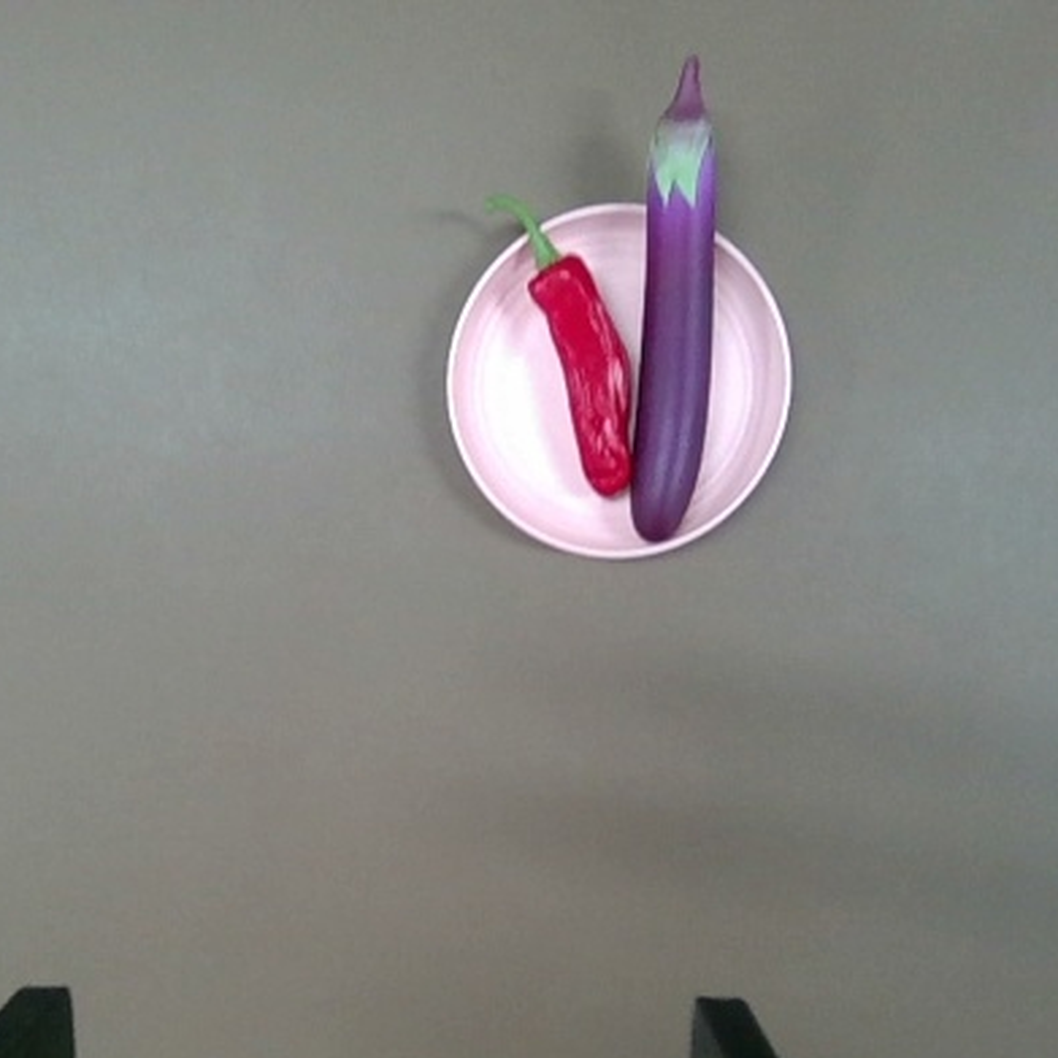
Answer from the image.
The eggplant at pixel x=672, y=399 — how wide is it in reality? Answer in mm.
36 mm or so.
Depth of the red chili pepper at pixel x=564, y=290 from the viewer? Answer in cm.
It's about 57.6 cm away.
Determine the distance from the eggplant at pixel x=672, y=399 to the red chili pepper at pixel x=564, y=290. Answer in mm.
~84 mm
